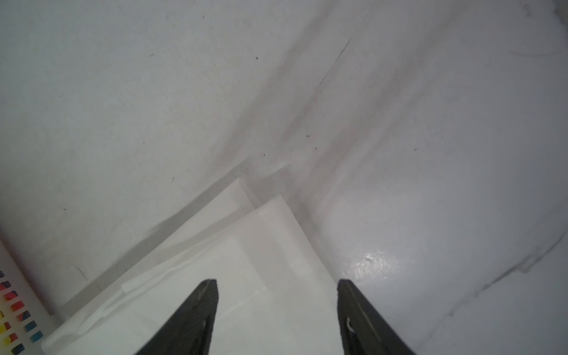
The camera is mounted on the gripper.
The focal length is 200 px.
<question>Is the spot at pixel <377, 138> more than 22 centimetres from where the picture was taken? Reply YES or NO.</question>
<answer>NO.</answer>
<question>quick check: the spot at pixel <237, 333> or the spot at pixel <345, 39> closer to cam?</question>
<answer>The spot at pixel <345, 39>.</answer>
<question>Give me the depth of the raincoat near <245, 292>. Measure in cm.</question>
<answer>15.9 centimetres.</answer>
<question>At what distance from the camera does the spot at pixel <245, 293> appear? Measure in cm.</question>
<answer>15.9 centimetres.</answer>
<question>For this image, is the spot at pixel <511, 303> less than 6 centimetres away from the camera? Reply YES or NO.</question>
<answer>NO.</answer>
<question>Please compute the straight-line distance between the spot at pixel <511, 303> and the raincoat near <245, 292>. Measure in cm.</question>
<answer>18.0 centimetres.</answer>
